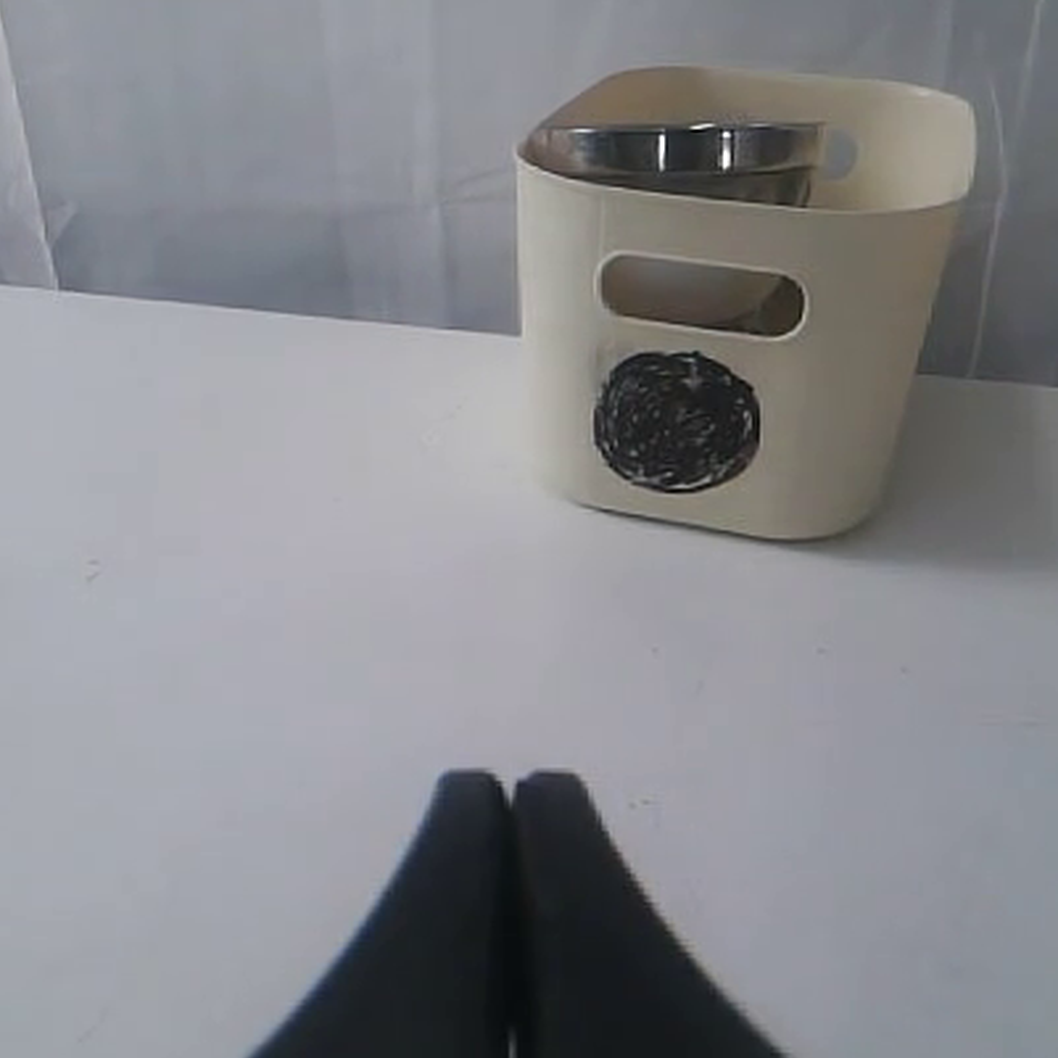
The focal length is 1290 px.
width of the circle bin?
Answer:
18.2 cm
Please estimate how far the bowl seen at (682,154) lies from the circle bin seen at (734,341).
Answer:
18.2 cm
